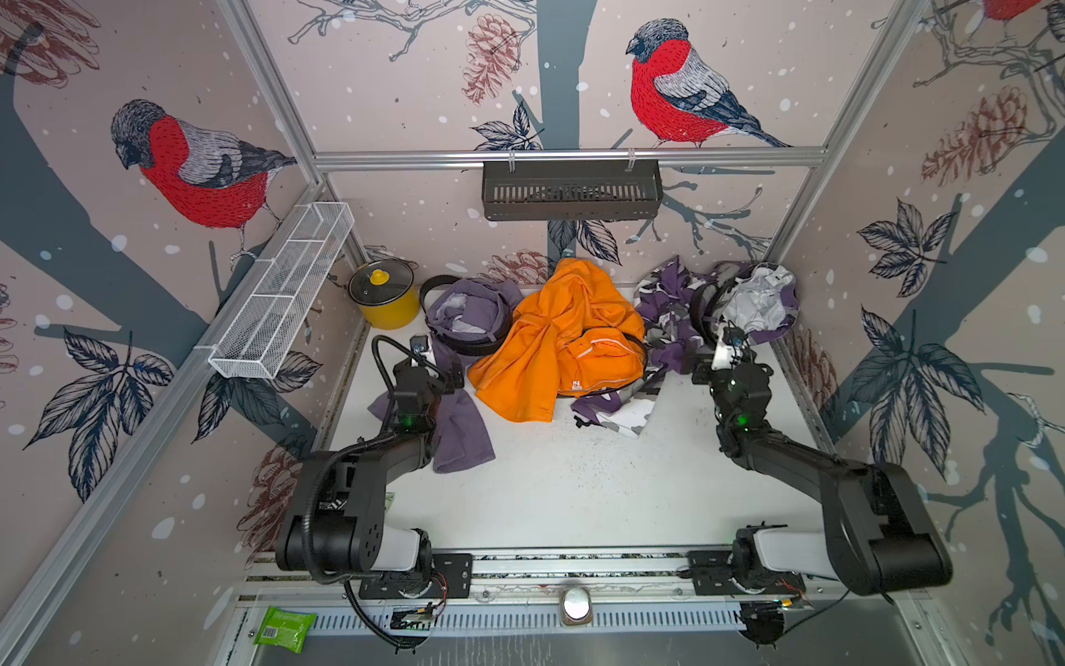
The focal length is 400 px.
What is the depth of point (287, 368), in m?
0.887
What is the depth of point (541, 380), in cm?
96.0
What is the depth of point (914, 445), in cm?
72.5
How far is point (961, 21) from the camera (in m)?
0.639
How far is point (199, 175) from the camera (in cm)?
67.5
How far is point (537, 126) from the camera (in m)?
0.930
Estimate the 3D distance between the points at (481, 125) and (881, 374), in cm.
98.3
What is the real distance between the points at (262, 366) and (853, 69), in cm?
123.8
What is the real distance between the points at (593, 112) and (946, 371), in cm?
81.1
